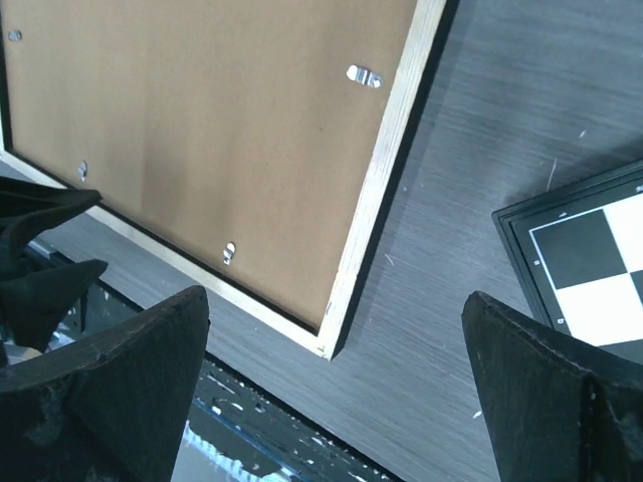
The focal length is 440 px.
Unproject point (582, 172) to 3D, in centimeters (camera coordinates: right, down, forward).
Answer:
(13.7, -3.6, 22.1)

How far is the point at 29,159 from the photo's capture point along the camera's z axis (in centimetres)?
47.7

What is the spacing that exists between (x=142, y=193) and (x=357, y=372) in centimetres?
24.5

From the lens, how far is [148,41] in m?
0.339

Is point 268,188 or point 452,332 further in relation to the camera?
point 268,188

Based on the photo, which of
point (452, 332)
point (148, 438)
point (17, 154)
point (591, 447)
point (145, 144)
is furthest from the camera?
point (17, 154)

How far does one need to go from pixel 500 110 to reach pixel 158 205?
290mm

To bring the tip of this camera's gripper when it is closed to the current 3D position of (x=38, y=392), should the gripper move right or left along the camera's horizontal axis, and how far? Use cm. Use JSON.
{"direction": "left", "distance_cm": 4.8}

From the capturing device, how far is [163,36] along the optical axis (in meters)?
0.330

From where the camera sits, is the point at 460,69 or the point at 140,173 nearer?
the point at 460,69

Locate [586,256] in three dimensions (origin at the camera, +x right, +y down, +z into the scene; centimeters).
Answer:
(13.5, 0.8, 21.3)

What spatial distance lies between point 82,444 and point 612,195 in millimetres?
226

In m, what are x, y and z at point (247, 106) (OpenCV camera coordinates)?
(-0.051, -0.094, 0.308)

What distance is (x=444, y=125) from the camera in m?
0.251

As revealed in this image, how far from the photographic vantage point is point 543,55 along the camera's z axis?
216mm

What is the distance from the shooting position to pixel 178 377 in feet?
0.406

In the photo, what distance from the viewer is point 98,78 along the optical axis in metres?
0.381

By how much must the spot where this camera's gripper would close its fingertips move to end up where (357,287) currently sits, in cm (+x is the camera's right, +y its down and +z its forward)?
(2.1, 1.3, 15.3)

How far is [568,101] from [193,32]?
0.824 feet

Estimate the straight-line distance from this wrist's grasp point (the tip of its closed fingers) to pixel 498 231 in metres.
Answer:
0.125

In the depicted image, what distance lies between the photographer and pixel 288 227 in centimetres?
32.1

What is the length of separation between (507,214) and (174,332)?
0.588ft

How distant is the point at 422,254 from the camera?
0.282 m

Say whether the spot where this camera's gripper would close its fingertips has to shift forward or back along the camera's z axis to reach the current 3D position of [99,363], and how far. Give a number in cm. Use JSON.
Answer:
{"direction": "back", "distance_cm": 6.3}

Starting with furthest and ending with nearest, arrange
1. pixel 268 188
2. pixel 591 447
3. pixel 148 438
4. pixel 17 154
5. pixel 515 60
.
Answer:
1. pixel 17 154
2. pixel 268 188
3. pixel 515 60
4. pixel 148 438
5. pixel 591 447

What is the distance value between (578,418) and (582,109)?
19.0cm
